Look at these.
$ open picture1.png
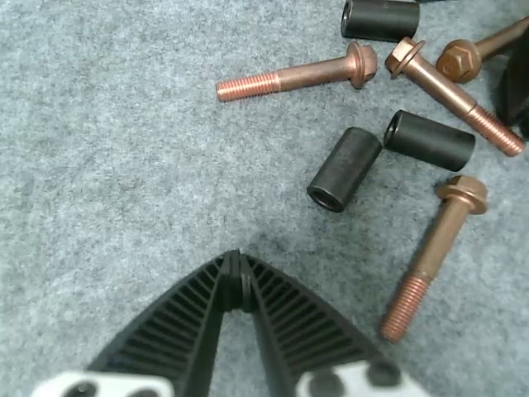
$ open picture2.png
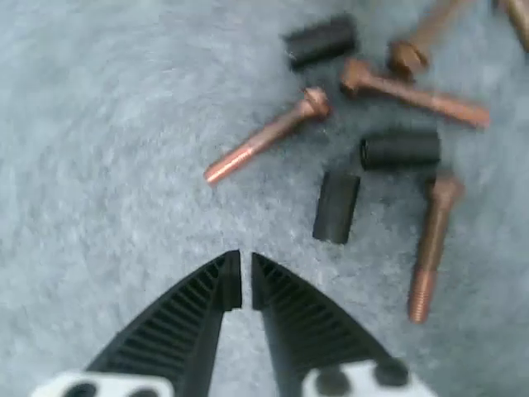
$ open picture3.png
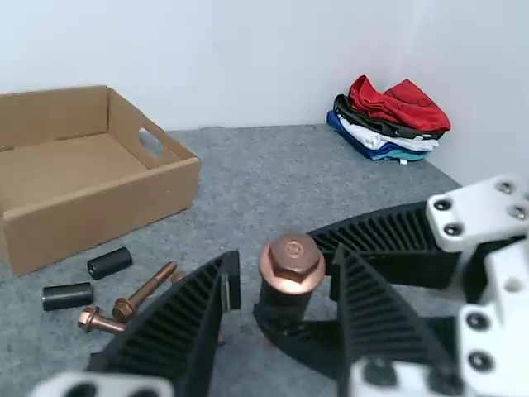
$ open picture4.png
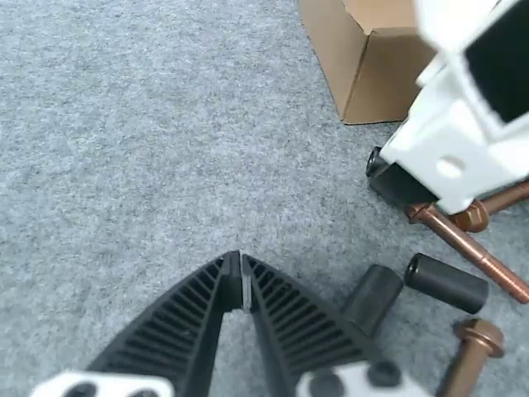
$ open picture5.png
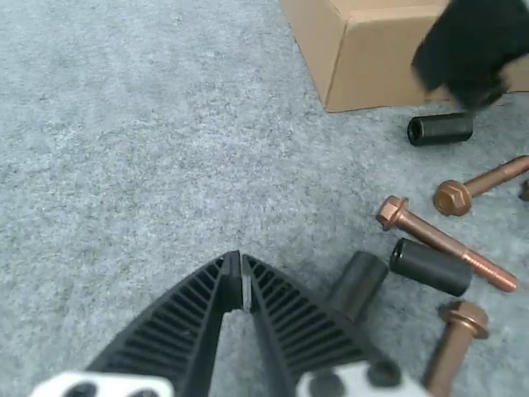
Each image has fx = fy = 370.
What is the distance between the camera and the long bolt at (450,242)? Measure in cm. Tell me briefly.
Somewhere near 19.2 cm.
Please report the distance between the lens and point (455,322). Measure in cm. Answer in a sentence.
It's 17.0 cm away.
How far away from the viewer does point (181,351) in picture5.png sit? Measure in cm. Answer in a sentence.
That's 8.5 cm.
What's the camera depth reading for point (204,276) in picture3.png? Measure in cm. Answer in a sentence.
I'd estimate 11.6 cm.
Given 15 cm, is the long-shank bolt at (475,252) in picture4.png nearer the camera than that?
No.
